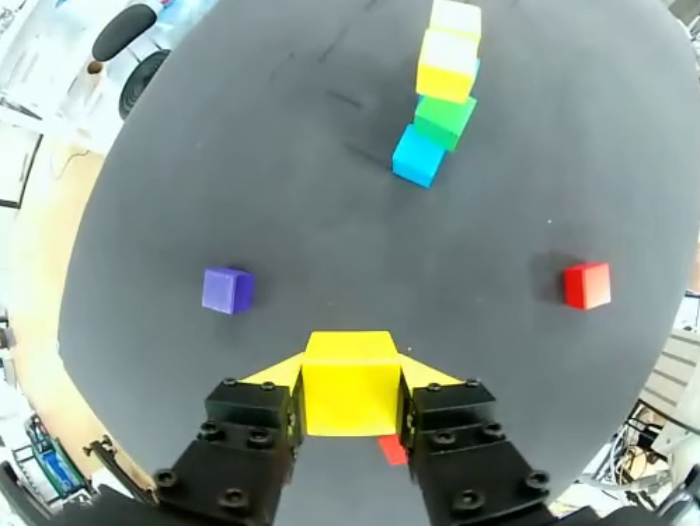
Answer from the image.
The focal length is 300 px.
Query: Given 4 cm, is the yellow cube seen at <350, 383> nearer the camera than that? (Y/N)
Result: N
Query: checking depth order, the spot at <173, 272> or the spot at <523, 432> nearer the camera?
Result: spot at <523, 432>
Query: what is distance of the spot at <323, 220> to the camera
Give it in cm. Number only.
Result: 22
Query: Give me the range from the camera to the spot at <486, 354>. Give it in cm. Number only.
Result: 20
Query: Looking at this photo, what's the depth of the spot at <366, 399> in cm? Number only.
Result: 10
Query: Measure the spot at <323, 220> to the yellow cube seen at <350, 383>, straight line. Give it in cm. Number only.
Result: 15
